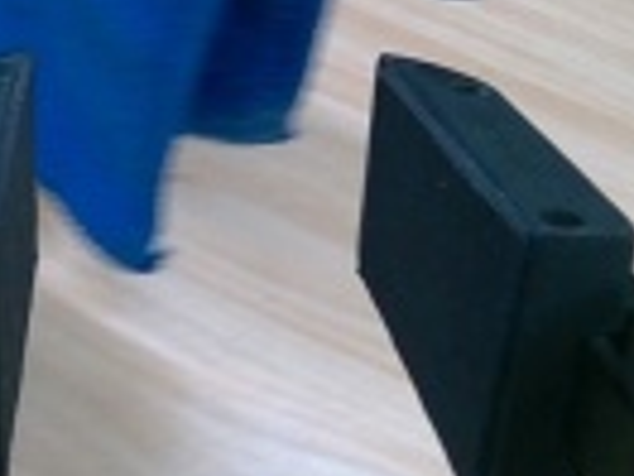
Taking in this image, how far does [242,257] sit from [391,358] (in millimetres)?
44

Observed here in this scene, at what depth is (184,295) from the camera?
0.261 meters

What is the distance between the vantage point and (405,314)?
0.099m

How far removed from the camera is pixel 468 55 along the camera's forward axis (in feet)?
1.150

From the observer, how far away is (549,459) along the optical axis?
8.6 centimetres

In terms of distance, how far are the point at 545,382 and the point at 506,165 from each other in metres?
0.017

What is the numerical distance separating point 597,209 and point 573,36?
0.303m

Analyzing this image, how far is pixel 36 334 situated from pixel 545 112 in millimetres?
178

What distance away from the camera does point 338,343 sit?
0.265m

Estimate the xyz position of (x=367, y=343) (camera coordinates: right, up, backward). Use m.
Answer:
(0.011, -0.025, -0.267)

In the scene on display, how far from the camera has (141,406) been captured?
0.786ft

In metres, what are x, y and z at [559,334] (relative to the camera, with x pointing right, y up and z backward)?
(0.017, -0.007, -0.081)

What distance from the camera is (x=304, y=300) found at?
27.1cm

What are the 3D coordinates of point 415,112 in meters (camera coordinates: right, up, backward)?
(0.008, 0.011, -0.095)

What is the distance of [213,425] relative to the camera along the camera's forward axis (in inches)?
9.53

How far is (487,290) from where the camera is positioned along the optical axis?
0.083m
